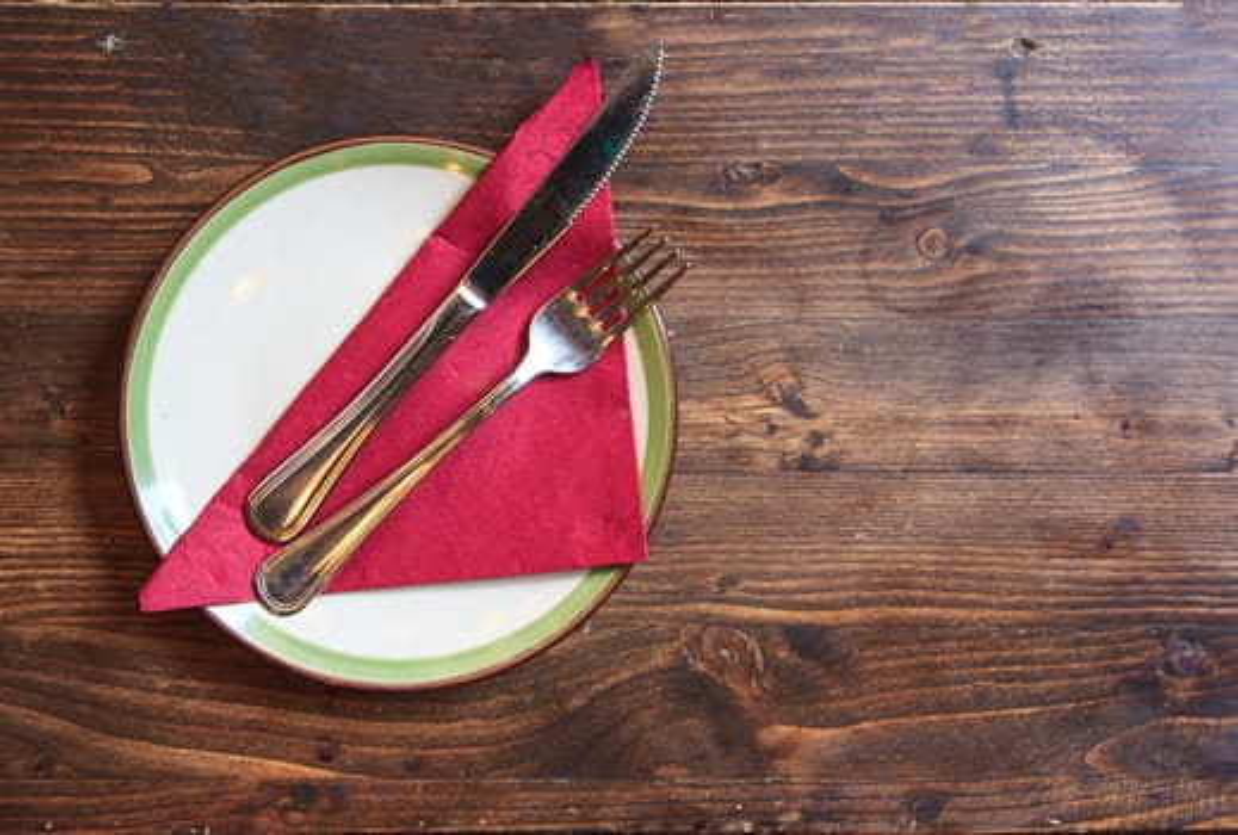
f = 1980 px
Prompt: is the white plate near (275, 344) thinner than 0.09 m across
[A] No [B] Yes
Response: A

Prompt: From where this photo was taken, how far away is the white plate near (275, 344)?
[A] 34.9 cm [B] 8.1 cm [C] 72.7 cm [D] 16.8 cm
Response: C

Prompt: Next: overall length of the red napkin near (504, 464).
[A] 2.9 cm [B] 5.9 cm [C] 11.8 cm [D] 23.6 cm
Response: D

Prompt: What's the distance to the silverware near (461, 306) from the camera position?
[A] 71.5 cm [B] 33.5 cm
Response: A

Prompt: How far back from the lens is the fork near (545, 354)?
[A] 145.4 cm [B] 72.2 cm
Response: B

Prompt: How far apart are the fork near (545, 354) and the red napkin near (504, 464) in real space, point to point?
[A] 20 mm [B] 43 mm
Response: B

